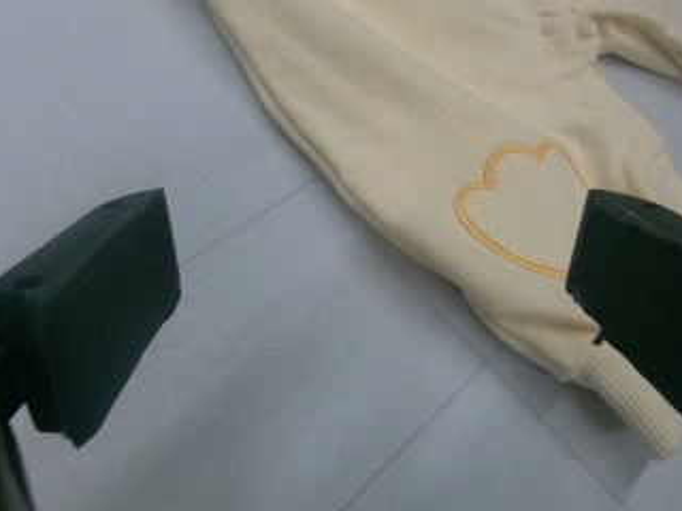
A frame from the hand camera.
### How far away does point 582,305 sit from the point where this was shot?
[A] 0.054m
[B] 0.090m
[B] 0.090m

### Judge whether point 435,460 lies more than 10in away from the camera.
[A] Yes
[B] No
[B] No

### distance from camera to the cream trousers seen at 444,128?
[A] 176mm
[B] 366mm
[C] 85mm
[A] 176mm

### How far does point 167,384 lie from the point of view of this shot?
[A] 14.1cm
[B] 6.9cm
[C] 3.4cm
[A] 14.1cm

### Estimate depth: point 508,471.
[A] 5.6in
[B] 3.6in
[A] 5.6in

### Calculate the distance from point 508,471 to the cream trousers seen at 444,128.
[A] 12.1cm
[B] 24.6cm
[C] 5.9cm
[A] 12.1cm

